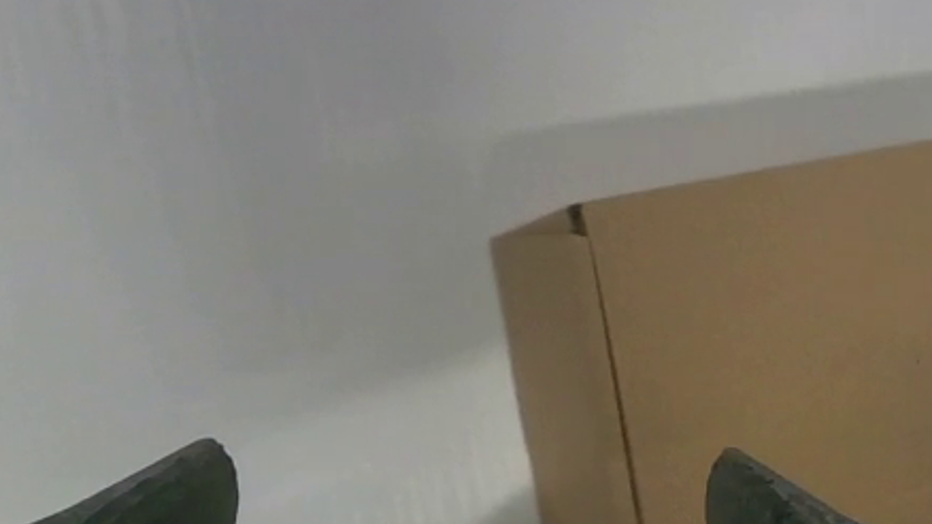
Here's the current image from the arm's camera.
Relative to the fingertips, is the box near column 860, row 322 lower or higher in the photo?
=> higher
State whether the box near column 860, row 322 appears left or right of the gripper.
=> right
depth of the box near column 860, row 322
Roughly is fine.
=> about 24 cm
